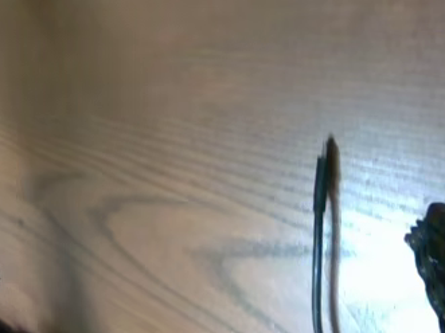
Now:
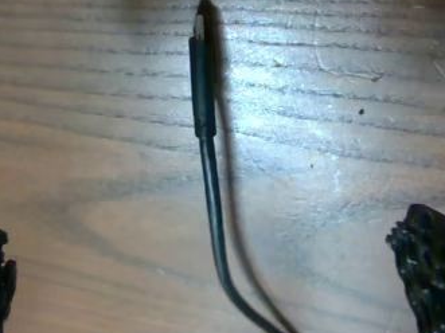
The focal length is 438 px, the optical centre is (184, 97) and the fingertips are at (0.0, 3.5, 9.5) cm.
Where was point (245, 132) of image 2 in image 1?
[345, 223]
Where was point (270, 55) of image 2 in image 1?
[364, 175]
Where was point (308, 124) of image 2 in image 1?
[382, 222]
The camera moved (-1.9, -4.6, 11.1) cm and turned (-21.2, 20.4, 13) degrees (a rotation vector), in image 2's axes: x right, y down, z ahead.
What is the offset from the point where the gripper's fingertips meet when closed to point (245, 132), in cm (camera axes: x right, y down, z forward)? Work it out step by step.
In image 1: (345, 223)
Lens distortion: small
Without the rotation = (345, 223) rotated by (21.2, -20.4, -13) degrees = (184, 36)
Disparity in y = 36 − 132 = -96 px
Pixels from centre = 36 − 97 = -61 px
Depth = (focal length × move down − pixels from centre × move ahead) ÷ disparity = (438 × (-4.6) − (-61) × 11.1) ÷ (-96) = (-2014.8 − (-677.1)) ÷ (-96) = -1337.7 ÷ (-96) = 13.9 cm
Right of the camera = (x − centre x) × depth ÷ focal length = (245 − 184) × 13.9 ÷ 438 = 1.9 cm
Down from the camera = (y − centre y) × depth ÷ focal length = (132 − 97) × 13.9 ÷ 438 = 1.1 cm
Offset = (right, down, depth) − fingertips = (1.9, 1.1, 13.9) − (0.0, 3.5, 9.5) = (1.9, -2.4, 4.4) cm
Between the fingers? no
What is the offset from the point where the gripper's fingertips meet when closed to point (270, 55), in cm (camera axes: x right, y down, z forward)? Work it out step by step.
In image 1: (364, 175)
Lens distortion: small
Without the rotation = (364, 175) rotated by (21.2, -20.4, -13) degrees = (194, -12)
Disparity in x = 194 − 270 = -76 px
Pixels from centre = 194 − 184 = 10 px
Depth = (focal length × move right − pixels from centre × move ahead) ÷ disparity = (438 × (-1.9) − 10 × 11.1) ÷ (-76) = (-832.2 − 111) ÷ (-76) = -943.2 ÷ (-76) = 12.4 cm
Right of the camera = (x − centre x) × depth ÷ focal length = (270 − 184) × 12.4 ÷ 438 = 2.4 cm
Down from the camera = (y − centre y) × depth ÷ focal length = (55 − 97) × 12.4 ÷ 438 = -1.2 cm
Offset = (right, down, depth) − fingertips = (2.4, -1.2, 12.4) − (0.0, 3.5, 9.5) = (2.4, -4.7, 2.9) cm
Between the fingers? no
